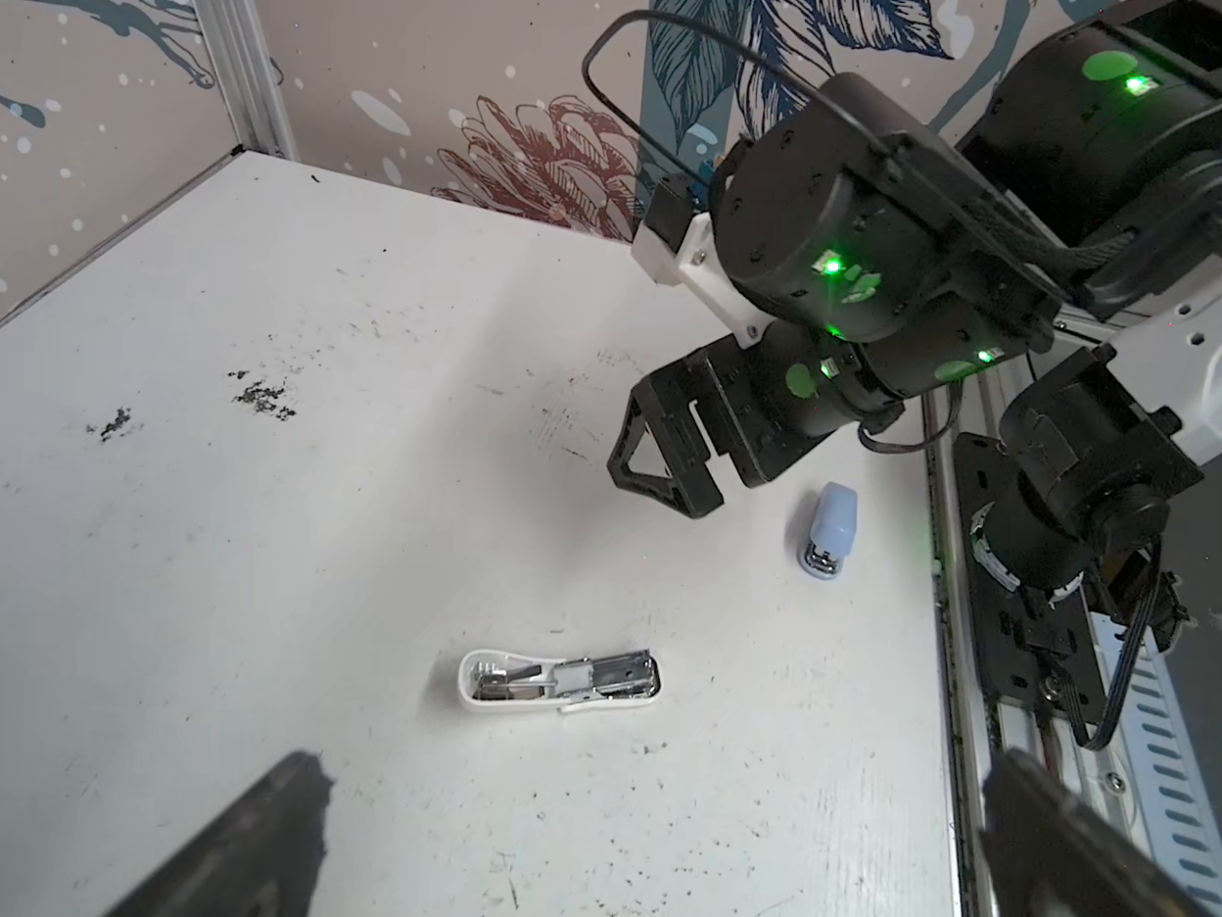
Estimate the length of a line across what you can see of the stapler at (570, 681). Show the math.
True size: about 10.9 cm
Edge pixels: (455, 681), (660, 681)
Size in pixels = 660 - 455 = 205 px
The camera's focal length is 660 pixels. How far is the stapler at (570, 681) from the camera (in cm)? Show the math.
Distance from the camera = focal length * true size / size in pixels = 660 * 10.9 / 205 = 35.1 cm
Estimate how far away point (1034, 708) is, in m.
0.385
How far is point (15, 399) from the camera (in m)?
0.457
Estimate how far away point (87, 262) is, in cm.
58.5
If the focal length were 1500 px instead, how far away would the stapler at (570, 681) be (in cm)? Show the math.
Distance from the camera = focal length * true size / size in pixels = 1500 * 10.9 / 205 = 79.8 cm
